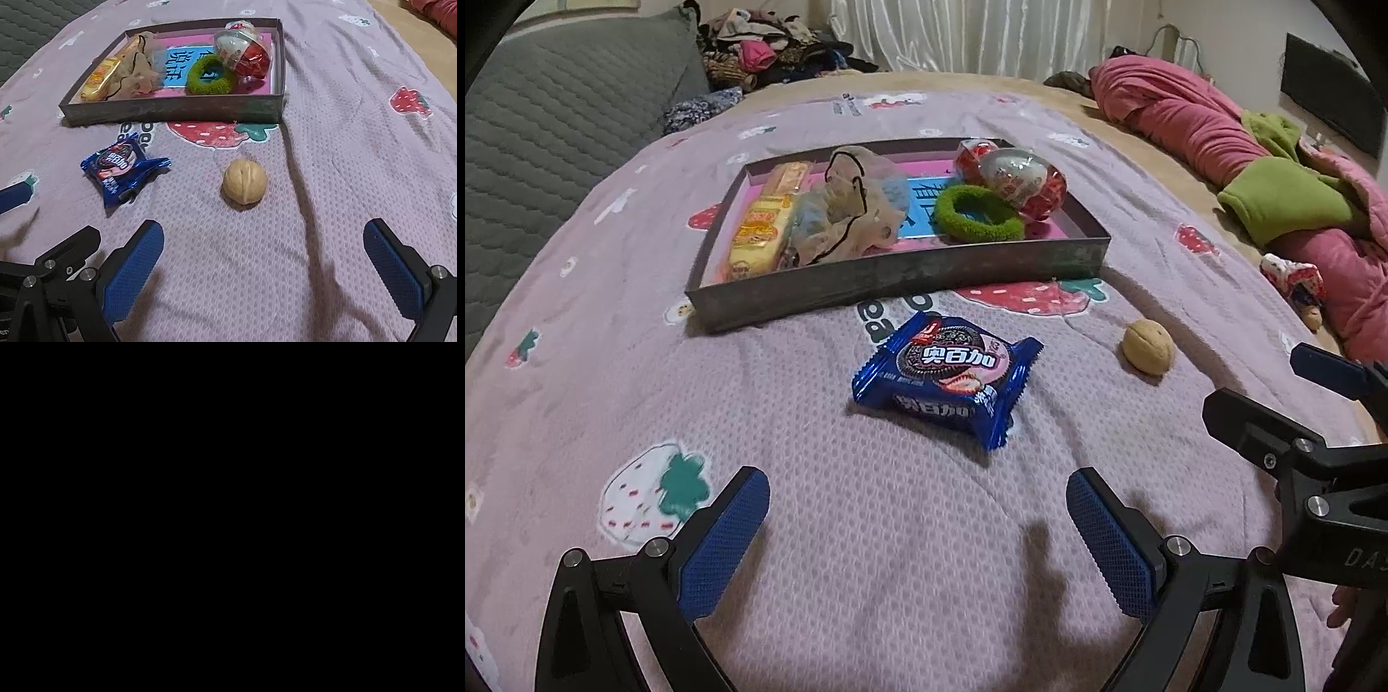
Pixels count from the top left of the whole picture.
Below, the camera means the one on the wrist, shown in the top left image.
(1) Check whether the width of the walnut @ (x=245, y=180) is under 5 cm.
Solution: yep
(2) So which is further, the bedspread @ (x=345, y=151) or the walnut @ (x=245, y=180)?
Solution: the bedspread
